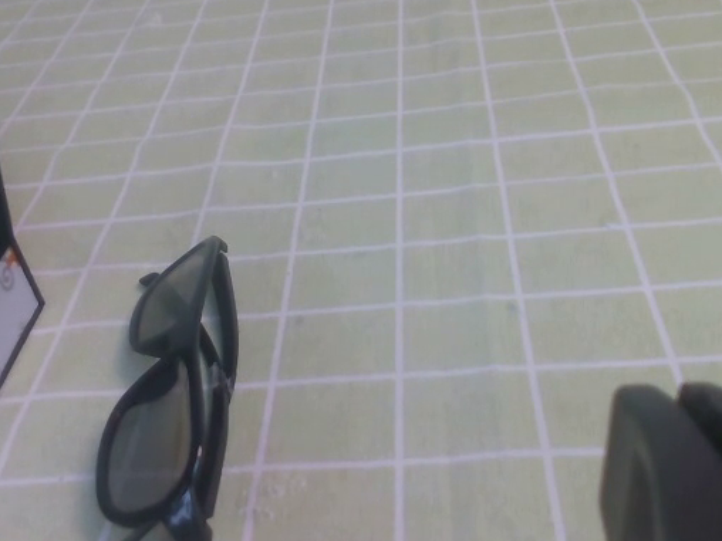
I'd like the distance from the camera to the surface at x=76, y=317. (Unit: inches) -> about 14.1 inches
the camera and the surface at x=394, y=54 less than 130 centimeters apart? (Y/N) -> Y
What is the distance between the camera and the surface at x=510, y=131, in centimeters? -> about 44.0 centimeters
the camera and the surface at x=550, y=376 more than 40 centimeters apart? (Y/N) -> N
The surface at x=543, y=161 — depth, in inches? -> about 16.4 inches
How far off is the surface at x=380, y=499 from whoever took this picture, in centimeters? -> about 27.7 centimeters
